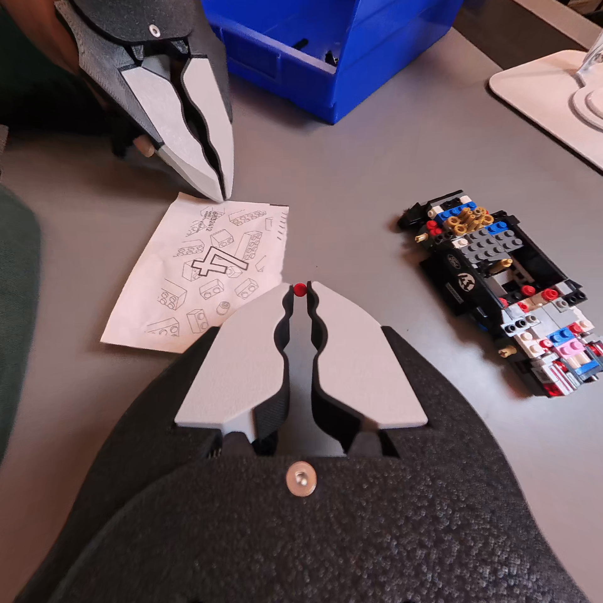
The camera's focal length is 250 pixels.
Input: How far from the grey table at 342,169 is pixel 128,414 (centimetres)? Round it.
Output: Roughly 25 cm.
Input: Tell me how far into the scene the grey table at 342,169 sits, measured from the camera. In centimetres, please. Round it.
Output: Roughly 24 cm.
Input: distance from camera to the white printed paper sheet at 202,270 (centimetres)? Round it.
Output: Roughly 19 cm.
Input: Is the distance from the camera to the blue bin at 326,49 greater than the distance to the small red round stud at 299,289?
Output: Yes.
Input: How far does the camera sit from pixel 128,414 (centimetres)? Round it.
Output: Roughly 7 cm.
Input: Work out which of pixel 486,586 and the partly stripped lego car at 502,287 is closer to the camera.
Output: Pixel 486,586.
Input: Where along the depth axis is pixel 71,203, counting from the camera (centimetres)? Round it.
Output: Roughly 22 cm.
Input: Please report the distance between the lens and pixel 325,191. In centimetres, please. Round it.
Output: Roughly 23 cm.
